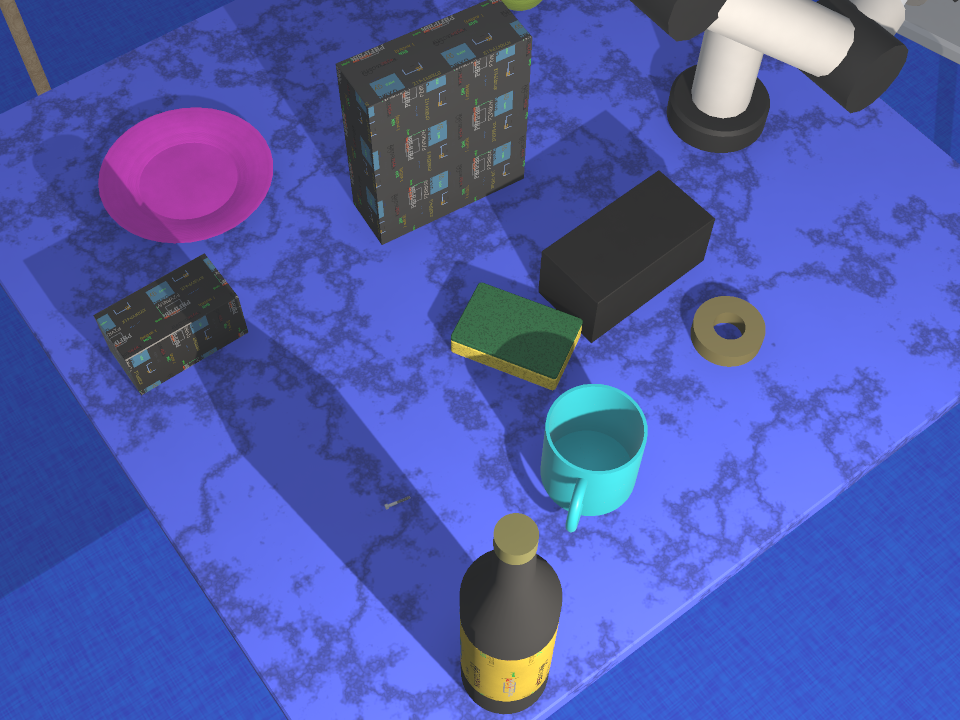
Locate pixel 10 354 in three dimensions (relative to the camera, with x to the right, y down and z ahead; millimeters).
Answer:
(-808, -9, 2136)

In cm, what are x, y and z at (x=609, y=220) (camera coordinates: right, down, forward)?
(12.8, -13.8, 123.1)

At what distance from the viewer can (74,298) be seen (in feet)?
4.153

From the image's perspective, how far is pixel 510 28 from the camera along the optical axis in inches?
46.22

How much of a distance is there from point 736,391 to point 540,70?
18.16 inches

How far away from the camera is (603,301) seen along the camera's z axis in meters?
1.186

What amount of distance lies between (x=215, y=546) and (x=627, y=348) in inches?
17.43

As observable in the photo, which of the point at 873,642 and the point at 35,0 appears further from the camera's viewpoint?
the point at 35,0

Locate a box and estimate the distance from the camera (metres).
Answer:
(625,254), 1.210 metres

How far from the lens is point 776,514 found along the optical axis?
115.0 cm

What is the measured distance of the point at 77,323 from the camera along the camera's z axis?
49.23 inches

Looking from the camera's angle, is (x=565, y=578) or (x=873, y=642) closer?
(x=565, y=578)

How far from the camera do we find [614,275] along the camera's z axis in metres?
1.197

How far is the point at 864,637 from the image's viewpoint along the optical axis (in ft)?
6.208

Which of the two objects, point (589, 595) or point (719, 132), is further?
point (719, 132)

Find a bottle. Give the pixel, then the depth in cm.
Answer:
(509, 619), 87.8 cm

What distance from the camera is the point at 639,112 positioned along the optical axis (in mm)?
1401

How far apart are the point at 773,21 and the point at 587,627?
59.0cm

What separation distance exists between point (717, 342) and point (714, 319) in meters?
0.027
